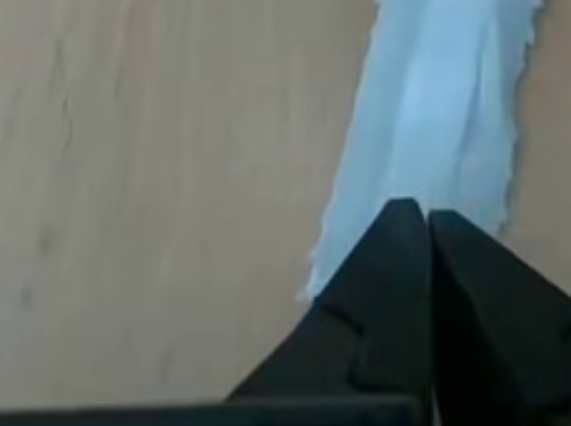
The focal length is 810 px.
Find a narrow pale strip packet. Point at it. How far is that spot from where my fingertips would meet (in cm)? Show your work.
Where the fingertips would meet: at (436, 242), depth: about 11.0 cm
Narrow pale strip packet: at (435, 108), depth: about 12.0 cm
Ahead = object depth - fingertip depth = 12.0 - 11.0 = 1.0 cm
Right of the fingertips: about 0.1 cm
Down from the fingertips: about -1.8 cm
Total distance = sqrt(ahead^2 + right^2 + down^2) = sqrt(1.0^2 + 0.1^2 + (-1.8)^2) = 2.1 cm
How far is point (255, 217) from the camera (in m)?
0.112
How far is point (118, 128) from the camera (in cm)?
11.7
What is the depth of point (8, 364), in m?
0.103
